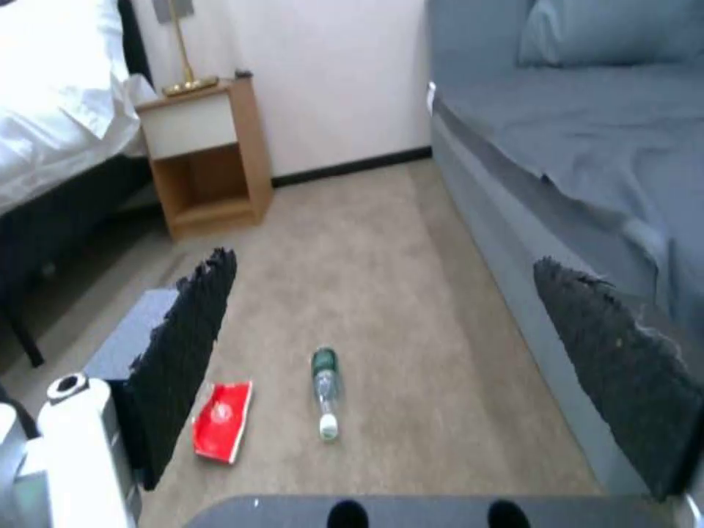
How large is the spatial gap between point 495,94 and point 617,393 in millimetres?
1152

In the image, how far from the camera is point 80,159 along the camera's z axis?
112.4 cm

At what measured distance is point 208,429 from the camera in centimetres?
67.6

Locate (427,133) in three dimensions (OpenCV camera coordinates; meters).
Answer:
(0.372, -0.494, 1.777)

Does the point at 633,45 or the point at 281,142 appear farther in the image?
the point at 281,142

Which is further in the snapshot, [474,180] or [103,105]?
[103,105]

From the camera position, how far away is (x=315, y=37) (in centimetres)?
165.8

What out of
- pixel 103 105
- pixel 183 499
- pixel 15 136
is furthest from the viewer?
pixel 103 105

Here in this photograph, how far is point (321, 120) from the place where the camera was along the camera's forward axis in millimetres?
1765

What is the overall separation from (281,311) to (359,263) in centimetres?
27.7

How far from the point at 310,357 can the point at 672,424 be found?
0.803m

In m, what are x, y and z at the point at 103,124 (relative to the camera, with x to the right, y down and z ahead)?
(-0.816, -0.346, 1.161)

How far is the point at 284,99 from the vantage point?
1741 mm

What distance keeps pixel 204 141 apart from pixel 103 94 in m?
0.351

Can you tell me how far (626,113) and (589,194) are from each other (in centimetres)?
35.6

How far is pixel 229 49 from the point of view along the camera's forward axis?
1.682 m

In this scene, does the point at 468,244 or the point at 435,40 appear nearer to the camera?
the point at 468,244

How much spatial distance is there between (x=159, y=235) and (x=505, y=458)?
5.256 ft

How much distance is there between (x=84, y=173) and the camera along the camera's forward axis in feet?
3.977

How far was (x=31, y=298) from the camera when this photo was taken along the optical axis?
136.4 centimetres

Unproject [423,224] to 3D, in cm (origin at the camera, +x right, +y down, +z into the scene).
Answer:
(25.3, -11.0, 127.2)

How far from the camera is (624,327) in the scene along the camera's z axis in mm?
85

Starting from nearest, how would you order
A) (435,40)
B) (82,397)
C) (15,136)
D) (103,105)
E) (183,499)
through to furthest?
(82,397) → (183,499) → (15,136) → (103,105) → (435,40)
